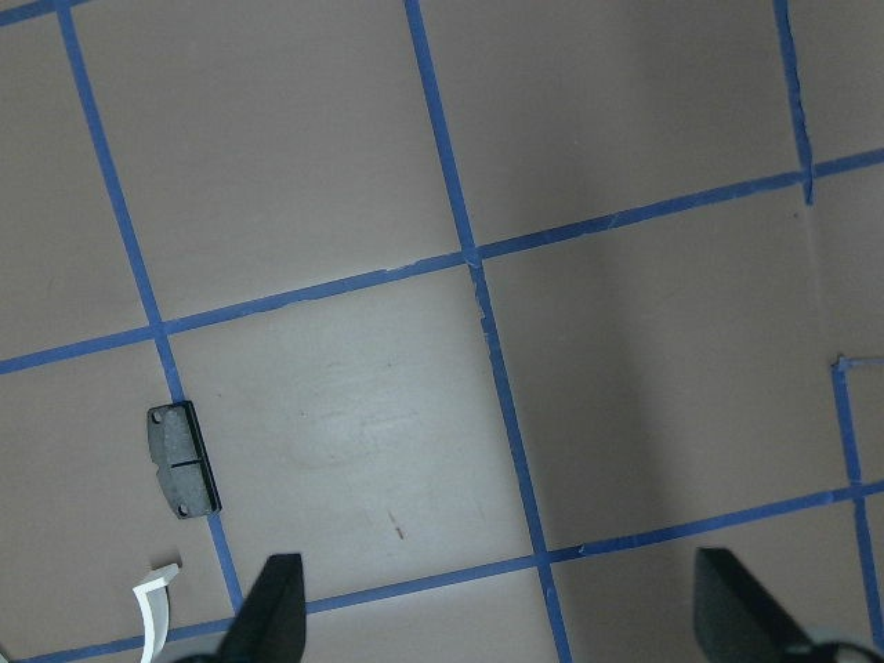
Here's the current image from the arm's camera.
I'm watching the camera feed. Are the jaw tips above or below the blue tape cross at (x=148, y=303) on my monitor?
below
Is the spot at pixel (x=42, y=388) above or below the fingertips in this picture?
above
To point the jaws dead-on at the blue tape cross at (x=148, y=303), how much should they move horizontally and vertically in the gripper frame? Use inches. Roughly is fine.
9 in left / 2 in up
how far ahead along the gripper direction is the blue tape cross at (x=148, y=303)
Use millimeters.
319 mm
